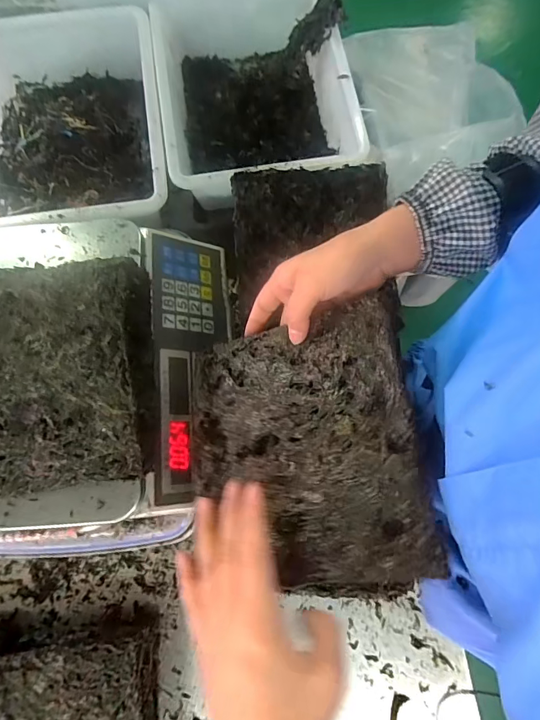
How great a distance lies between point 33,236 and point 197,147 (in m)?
0.311

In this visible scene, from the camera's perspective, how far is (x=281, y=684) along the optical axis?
228 millimetres

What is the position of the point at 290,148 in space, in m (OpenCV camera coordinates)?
(0.033, -0.346, 0.678)

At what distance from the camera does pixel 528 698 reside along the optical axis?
214 mm

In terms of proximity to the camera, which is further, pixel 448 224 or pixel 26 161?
pixel 26 161

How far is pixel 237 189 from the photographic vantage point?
1.591ft

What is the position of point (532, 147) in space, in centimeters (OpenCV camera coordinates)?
(19.4, -15.7, 30.8)

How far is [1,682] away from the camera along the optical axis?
1.653ft

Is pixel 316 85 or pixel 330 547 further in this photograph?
pixel 316 85

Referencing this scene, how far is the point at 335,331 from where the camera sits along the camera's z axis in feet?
1.090

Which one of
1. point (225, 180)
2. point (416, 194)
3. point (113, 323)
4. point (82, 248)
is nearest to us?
point (416, 194)

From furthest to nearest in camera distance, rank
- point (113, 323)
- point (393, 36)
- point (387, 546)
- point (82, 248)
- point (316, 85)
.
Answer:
point (393, 36)
point (316, 85)
point (82, 248)
point (113, 323)
point (387, 546)

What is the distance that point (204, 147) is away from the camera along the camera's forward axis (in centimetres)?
65.8

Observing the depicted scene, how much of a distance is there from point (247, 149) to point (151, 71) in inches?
6.90

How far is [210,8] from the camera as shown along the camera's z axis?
666mm

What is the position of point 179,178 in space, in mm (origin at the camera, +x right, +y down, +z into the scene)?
(-124, -249, 570)

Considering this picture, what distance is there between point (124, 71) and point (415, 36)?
0.811 m

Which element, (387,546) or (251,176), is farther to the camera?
(251,176)

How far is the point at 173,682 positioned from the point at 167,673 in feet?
0.045

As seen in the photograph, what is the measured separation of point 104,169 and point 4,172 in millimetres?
146

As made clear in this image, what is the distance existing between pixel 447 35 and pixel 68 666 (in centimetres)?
153.4

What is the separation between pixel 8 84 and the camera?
670 mm

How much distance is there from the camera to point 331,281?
317 mm
